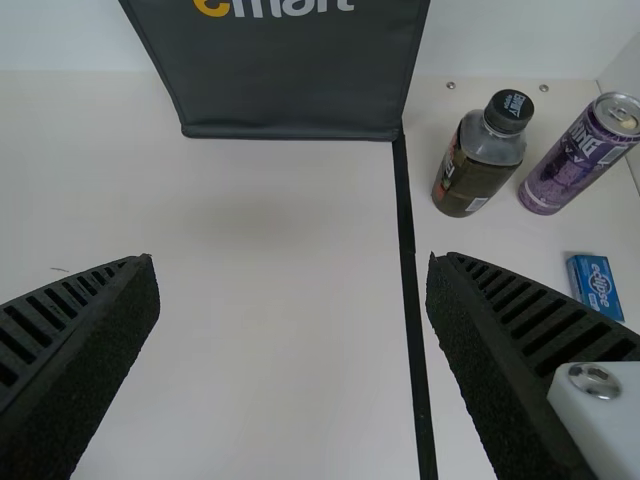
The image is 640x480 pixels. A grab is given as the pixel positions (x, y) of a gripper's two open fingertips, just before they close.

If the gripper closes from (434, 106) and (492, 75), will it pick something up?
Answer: No

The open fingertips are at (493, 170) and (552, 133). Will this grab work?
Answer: No

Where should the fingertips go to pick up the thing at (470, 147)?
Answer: [[459, 111], [537, 148]]

